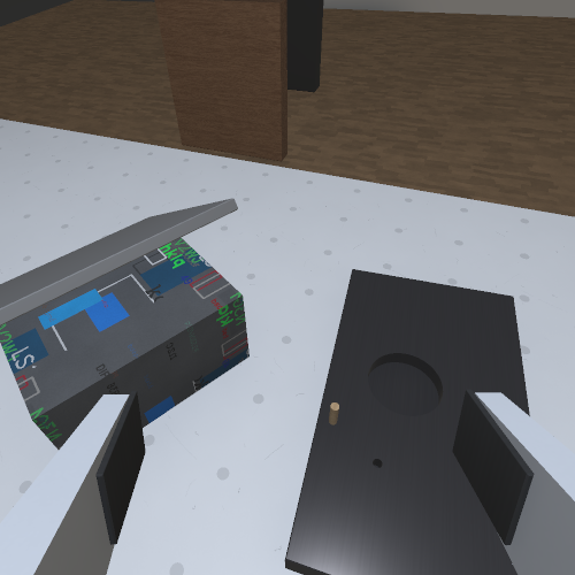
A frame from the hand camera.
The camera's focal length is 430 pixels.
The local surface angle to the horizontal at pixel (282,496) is 0°.
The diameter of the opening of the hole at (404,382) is 3.9 cm.
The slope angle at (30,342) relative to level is 0°.
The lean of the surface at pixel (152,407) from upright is 0°.
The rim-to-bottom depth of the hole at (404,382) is 0.9 cm.
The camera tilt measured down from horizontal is 46°.
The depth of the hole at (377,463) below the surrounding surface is 0.8 cm.
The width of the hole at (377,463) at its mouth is 0.4 cm.
